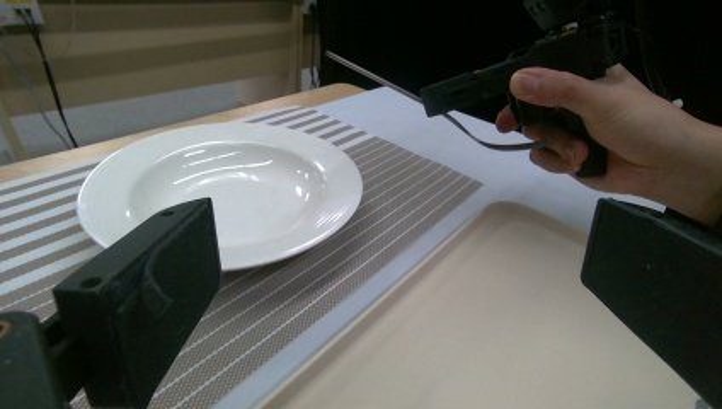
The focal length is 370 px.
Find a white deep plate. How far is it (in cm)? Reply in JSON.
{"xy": [280, 181], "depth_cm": 35.1}
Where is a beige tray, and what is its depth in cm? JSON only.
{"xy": [489, 334], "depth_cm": 23.9}
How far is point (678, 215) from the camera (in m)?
0.28
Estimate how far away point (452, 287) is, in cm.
26.9
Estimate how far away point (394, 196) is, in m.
0.37
